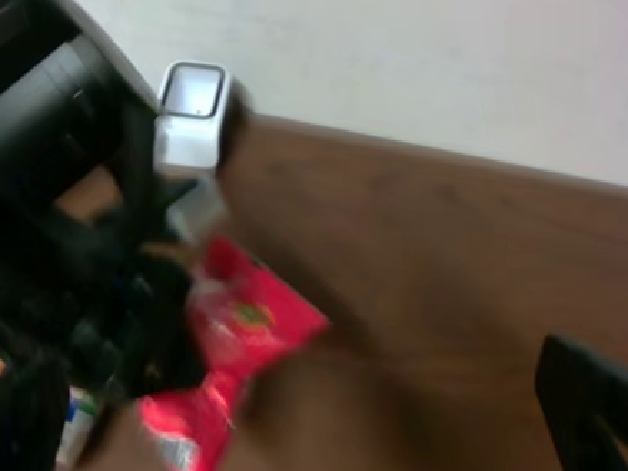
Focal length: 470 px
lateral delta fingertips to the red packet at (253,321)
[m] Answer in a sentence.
The side-to-side move that centers the gripper on the red packet at (253,321) is 0.026 m left.
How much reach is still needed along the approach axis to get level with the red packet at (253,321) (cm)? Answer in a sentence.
Looking down the gripper's axis, the fingertips are behind the red packet at (253,321) by 17.3 cm.
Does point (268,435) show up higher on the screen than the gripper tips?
No.
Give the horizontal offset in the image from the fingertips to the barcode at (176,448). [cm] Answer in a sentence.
The TCP must translate sideways to align with the barcode at (176,448), by 7.5 cm left.
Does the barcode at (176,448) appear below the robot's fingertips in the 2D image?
Yes.
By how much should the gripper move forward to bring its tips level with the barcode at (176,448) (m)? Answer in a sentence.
The forward offset of the barcode at (176,448) from the gripper's fingertips along the gripper's axis is 0.134 m.
